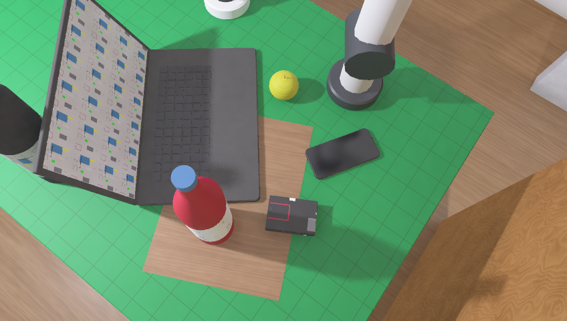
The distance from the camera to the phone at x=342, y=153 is 82.4 cm.
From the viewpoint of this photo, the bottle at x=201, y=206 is 55.6 cm away.
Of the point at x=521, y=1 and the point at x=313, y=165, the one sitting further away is the point at x=521, y=1.
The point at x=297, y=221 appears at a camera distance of 75.6 cm.
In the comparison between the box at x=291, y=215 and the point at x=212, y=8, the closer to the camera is the box at x=291, y=215.
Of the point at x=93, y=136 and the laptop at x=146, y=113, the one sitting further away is the laptop at x=146, y=113.
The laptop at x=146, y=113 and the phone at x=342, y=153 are 41.7 cm apart.
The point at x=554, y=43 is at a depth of 178.5 cm.
